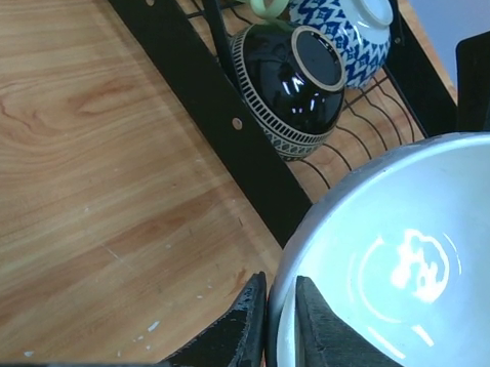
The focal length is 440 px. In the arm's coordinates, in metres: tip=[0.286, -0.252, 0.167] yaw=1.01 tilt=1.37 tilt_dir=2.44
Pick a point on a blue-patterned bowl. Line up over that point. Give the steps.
Blue-patterned bowl: at (345, 8)
Spot straight below the gripper: (130, 349)
Gap right in the picture ≈ 0.121 m
Gap up in the picture ≈ 0.305 m
Picture right, in the arm's axes = (cos(yaw), sin(yaw)) = (cos(1.01), sin(1.01)) = (0.532, 0.847)
Picture up, in the arm's axes = (-sin(yaw), cos(yaw)) = (-0.847, 0.532)
Move = gap right × picture right + gap up × picture up = 0.121 × (0.532, 0.847) + 0.305 × (-0.847, 0.532) = (-0.194, 0.265) m
Goal = tip + move = (0.286, -0.252) + (-0.194, 0.265) = (0.092, 0.013) m
Length of the move = √((-0.194)² + 0.265²) = 0.328 m
Lined up before moving (within 0.02 m)? 0.328 ≥ 0.02, so no
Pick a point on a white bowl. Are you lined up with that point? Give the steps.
White bowl: at (475, 249)
Spot straight below the gripper: (130, 349)
Gap right in the picture ≈ 0.063 m
Gap up in the picture ≈ 0.017 m
Picture right, in the arm's axes = (cos(yaw), sin(yaw)) = (cos(1.01), sin(1.01)) = (0.532, 0.847)
Picture up, in the arm's axes = (-sin(yaw), cos(yaw)) = (-0.847, 0.532)
Move = gap right × picture right + gap up × picture up = 0.063 × (0.532, 0.847) + 0.017 × (-0.847, 0.532) = (0.019, 0.062) m
Goal = tip + move = (0.286, -0.252) + (0.019, 0.062) = (0.305, -0.190) m
Length of the move = √(0.019² + 0.062²) = 0.065 m
Lined up (within 0.02 m)? 0.065 ≥ 0.02, so no
